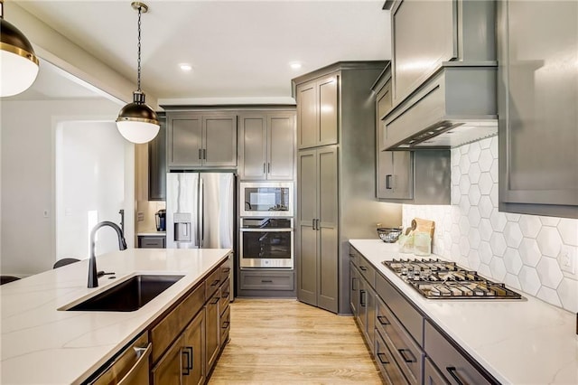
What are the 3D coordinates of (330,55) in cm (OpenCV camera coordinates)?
(45, -147, 318)

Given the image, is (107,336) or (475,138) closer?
(107,336)

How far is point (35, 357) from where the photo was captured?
94 centimetres

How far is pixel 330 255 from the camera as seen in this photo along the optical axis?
3.49 meters

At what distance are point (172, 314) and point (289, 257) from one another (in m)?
2.64

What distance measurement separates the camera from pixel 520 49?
3.67 feet

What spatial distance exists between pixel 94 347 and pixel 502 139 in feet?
5.59

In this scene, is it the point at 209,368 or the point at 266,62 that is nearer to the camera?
the point at 209,368

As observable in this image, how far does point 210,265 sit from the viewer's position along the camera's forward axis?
2209 millimetres

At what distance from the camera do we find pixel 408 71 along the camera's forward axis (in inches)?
70.4

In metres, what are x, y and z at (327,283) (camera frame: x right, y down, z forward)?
(0.46, 1.08, 3.53)

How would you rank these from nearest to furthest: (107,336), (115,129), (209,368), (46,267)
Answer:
1. (107,336)
2. (209,368)
3. (46,267)
4. (115,129)

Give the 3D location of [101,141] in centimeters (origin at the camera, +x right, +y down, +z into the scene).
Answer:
(-352, -96, 557)

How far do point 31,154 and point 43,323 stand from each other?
4547 millimetres

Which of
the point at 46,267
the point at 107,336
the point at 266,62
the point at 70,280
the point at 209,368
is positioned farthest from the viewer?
the point at 46,267

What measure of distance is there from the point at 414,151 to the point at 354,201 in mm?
1089

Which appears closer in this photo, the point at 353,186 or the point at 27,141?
the point at 353,186

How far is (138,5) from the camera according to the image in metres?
2.29

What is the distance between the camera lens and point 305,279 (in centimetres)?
379

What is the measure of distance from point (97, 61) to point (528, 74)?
12.6 feet

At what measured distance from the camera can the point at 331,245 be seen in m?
3.48

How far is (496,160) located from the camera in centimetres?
179

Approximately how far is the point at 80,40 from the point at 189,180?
1.86 meters
